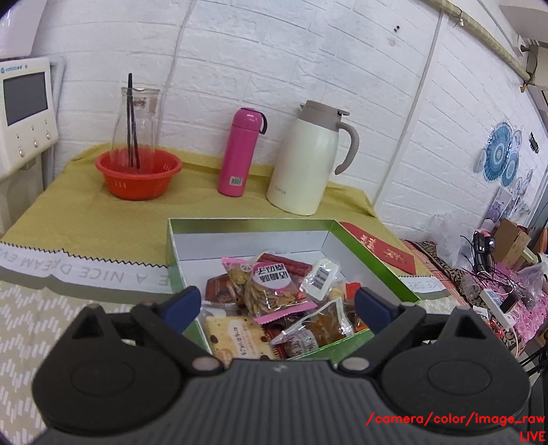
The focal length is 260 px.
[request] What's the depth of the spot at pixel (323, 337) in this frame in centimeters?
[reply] Estimated at 24.1 cm.
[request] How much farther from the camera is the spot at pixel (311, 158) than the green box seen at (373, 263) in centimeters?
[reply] Roughly 16.8 cm.
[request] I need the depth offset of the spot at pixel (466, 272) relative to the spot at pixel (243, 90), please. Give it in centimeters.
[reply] 27.7 cm behind.
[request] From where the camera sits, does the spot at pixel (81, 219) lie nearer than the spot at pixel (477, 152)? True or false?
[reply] True
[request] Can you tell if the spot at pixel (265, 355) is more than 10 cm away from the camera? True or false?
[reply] True
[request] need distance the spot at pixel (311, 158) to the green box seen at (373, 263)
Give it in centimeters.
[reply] I'd say 27.7 cm.
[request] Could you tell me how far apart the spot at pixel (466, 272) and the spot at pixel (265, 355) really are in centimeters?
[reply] My estimate is 95.3 cm.
